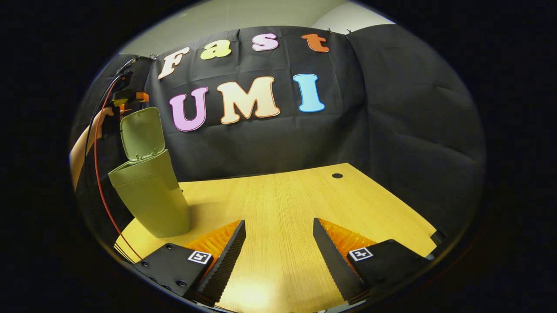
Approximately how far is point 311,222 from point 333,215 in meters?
0.079

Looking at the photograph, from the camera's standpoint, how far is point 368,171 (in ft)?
3.046

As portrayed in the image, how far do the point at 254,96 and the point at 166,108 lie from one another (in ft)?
2.148

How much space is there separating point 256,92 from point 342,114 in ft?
1.799

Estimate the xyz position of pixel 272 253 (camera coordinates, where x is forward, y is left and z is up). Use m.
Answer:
(0.298, 0.004, -0.234)

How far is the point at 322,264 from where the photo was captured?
0.794ft

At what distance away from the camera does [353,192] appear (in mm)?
509

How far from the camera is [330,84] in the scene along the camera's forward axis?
0.702m

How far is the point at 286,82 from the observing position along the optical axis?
711mm

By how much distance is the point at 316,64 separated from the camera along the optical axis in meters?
0.657

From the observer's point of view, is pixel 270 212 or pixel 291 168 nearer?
pixel 270 212

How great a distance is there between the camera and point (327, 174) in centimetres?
70.5

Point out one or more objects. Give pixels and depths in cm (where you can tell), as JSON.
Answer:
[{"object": "orange cable", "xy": [97, 174]}, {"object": "green bin", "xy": [147, 195]}, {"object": "wooden table", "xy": [283, 195], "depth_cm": 57.4}]

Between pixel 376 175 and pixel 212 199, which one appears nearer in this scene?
pixel 212 199

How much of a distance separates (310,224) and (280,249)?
12.7cm

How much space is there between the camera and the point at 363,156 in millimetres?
883

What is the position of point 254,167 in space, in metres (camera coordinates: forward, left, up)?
(0.885, 0.117, 0.023)
